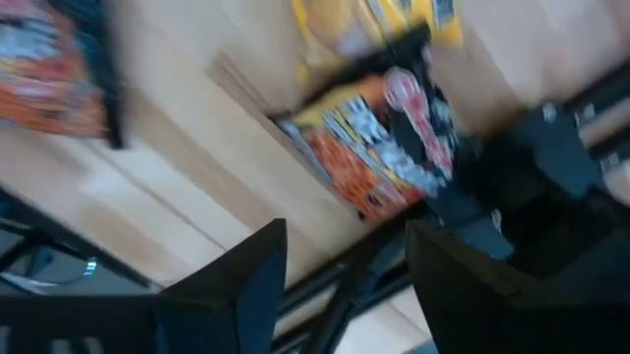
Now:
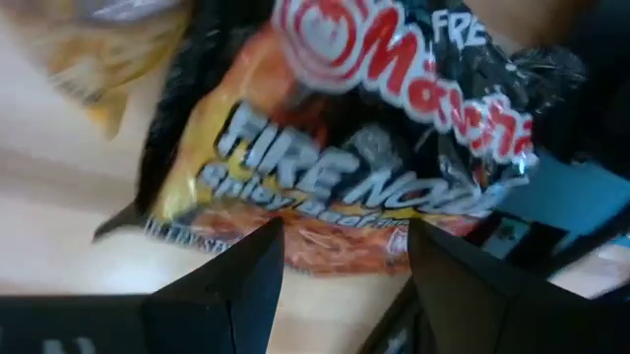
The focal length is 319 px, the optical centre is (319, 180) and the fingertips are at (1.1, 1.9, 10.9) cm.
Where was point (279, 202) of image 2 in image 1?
[347, 139]
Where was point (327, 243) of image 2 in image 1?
[350, 172]
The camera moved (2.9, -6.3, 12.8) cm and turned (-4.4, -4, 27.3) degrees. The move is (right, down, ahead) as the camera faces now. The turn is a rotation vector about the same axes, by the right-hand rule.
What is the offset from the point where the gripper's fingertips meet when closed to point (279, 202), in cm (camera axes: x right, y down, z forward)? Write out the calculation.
In image 1: (347, 139)
Lens distortion: small
With the camera's turn undone = (347, 139) rotated by (4.4, 4, -27.3) degrees = (341, 101)
Disparity in y = 101 - 202 = -101 px
Pixels from centre = 101 - 180 = -79 px
Depth = (focal length * move down - pixels from centre * move ahead) / disparity = (319 * (-6.3) - (-79) * 12.8) / (-101) = (-2009.7 - (-1011.2)) / (-101) = -998.5 / (-101) = 9.9 cm
Right of the camera = (x - centre x) * depth / focal length = (279 - 319) * 9.9 / 319 = -1.2 cm
Down from the camera = (y - centre y) * depth / focal length = (202 - 180) * 9.9 / 319 = 0.7 cm
Offset = (right, down, depth) - fingertips = (-1.2, 0.7, 9.9) - (1.1, 1.9, 10.9) = (-2.3, -1.2, -1.0) cm
Between the fingers? maybe
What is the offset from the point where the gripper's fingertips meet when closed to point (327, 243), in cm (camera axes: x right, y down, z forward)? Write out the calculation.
In image 1: (350, 172)
Lens distortion: small
With the camera's turn undone = (350, 172) rotated by (4.4, 4, -27.3) degrees = (359, 129)
Disparity in y = 129 - 243 = -114 px
Pixels from centre = 129 - 180 = -51 px
Depth = (focal length * move down - pixels from centre * move ahead) / disparity = (319 * (-6.3) - (-51) * 12.8) / (-114) = (-2009.7 - (-652.8)) / (-114) = -1356.9 / (-114) = 11.9 cm
Right of the camera = (x - centre x) * depth / focal length = (327 - 319) * 11.9 / 319 = 0.3 cm
Down from the camera = (y - centre y) * depth / focal length = (243 - 180) * 11.9 / 319 = 2.4 cm
Offset = (right, down, depth) - fingertips = (0.3, 2.4, 11.9) - (1.1, 1.9, 10.9) = (-0.8, 0.5, 1.0) cm
Between the fingers? maybe
